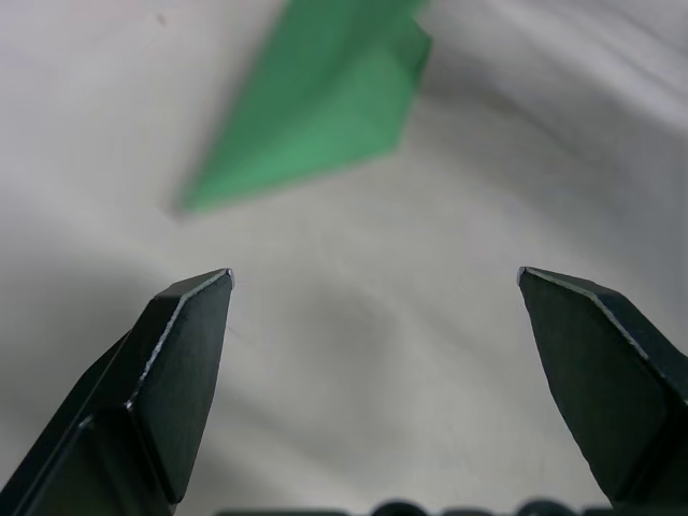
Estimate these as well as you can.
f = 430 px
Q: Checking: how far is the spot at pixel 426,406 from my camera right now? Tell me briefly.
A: It's about 14.1 cm away.
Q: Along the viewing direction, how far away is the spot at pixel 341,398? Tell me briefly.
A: The spot at pixel 341,398 sits about 13.7 cm away.
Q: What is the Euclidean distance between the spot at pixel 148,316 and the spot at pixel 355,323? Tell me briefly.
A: roughly 8.9 cm
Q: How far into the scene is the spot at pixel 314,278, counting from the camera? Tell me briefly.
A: Close to 15.2 cm.
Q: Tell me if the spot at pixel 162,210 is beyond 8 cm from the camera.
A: yep
